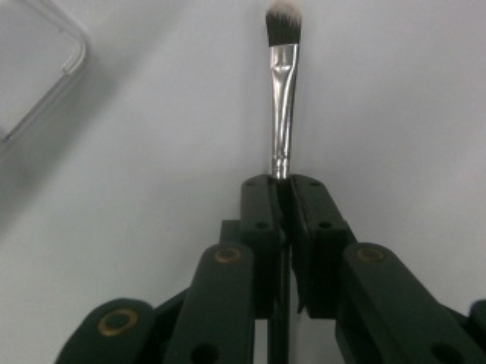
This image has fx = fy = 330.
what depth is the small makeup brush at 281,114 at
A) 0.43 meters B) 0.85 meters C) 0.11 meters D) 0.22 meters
C)
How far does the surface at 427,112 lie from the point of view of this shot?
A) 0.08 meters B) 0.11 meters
B)
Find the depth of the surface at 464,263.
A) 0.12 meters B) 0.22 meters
A)
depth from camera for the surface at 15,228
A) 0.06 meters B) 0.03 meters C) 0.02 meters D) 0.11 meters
D)
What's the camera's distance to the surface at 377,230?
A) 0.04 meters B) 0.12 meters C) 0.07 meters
B)
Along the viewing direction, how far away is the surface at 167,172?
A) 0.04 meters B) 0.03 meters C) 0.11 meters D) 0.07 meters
C)
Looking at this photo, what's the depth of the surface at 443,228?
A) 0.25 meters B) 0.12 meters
B)
